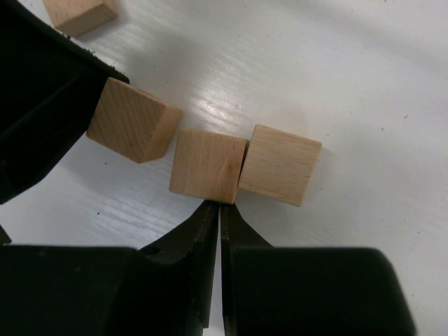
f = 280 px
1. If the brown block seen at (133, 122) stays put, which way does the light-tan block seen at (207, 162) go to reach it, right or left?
left
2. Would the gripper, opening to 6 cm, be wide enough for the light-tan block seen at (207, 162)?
Yep.
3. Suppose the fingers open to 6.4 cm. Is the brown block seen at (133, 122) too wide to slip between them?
Nope.
